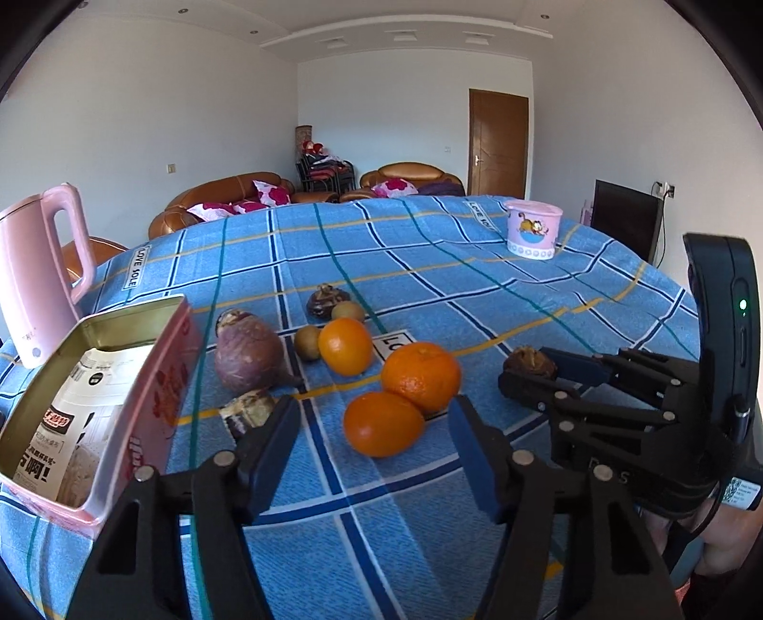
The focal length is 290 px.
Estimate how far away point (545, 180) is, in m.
3.108
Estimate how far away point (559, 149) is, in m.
2.595
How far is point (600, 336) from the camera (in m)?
0.217
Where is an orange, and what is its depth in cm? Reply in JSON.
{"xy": [383, 423], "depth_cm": 13.2}
